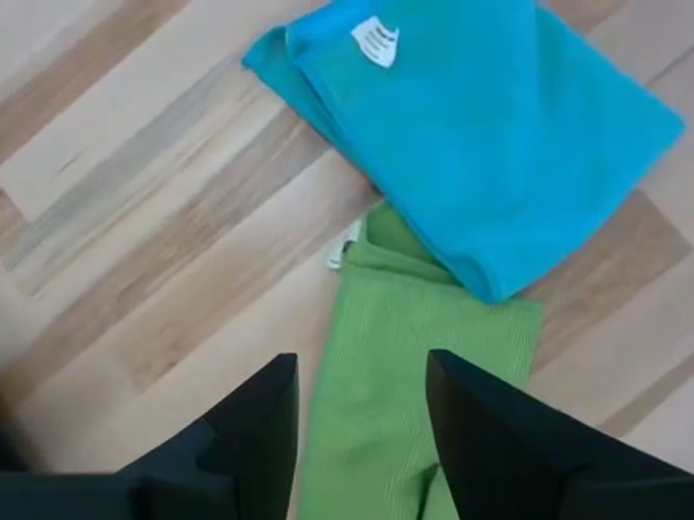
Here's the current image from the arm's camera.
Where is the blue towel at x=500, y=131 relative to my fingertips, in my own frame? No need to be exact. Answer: 10 centimetres right, 4 centimetres up and 20 centimetres forward
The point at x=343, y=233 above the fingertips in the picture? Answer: yes
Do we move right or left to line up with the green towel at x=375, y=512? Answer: right
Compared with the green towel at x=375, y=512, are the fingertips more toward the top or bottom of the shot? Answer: top
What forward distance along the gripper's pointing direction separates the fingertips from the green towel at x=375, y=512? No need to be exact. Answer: around 11 centimetres
